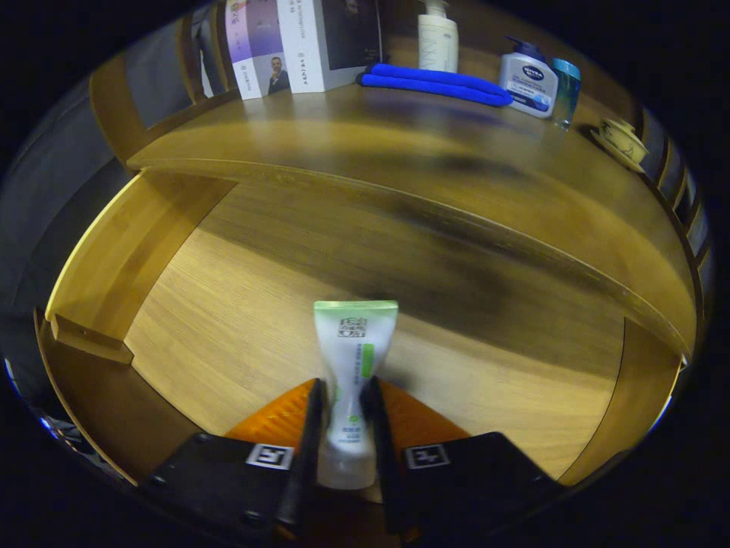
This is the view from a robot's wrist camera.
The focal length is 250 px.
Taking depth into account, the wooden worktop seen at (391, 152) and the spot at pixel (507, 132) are 9.8 cm apart.
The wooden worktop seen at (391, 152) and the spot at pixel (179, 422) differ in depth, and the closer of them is the wooden worktop seen at (391, 152).
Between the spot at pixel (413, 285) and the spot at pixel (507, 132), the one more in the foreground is the spot at pixel (507, 132).
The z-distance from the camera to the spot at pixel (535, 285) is 19.6 cm.
